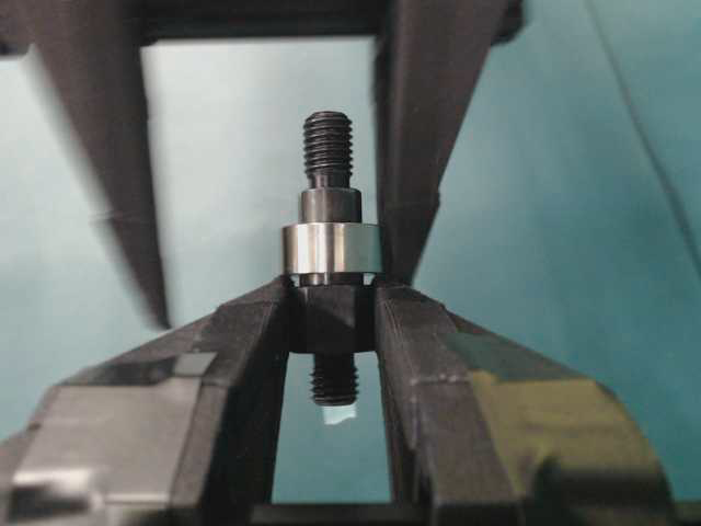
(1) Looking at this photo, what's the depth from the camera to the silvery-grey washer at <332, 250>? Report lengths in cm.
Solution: Close to 15.3 centimetres.
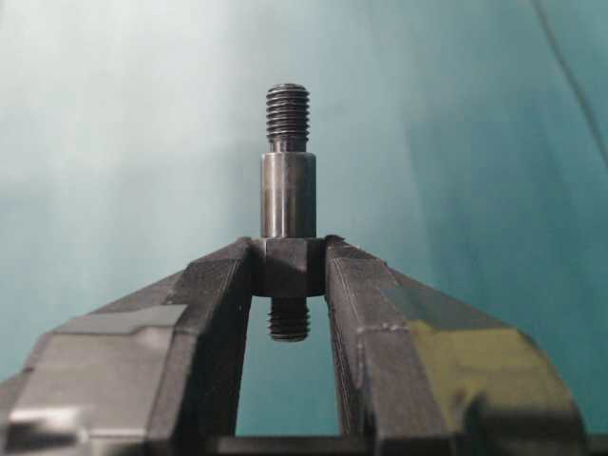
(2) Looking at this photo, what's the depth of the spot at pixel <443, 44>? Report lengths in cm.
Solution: Close to 31.8 centimetres.
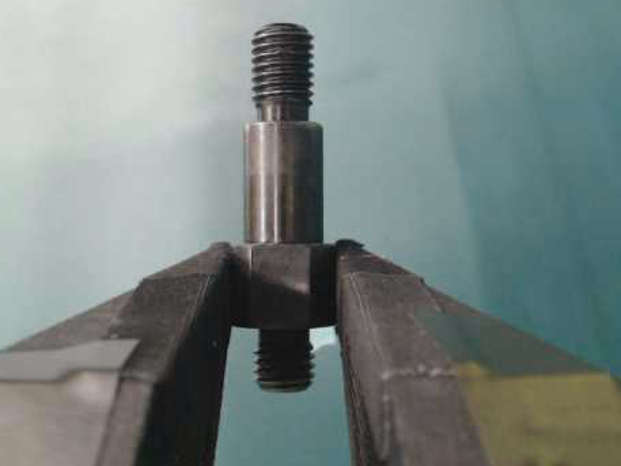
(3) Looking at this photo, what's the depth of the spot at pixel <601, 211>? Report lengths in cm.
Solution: Close to 27.7 centimetres.
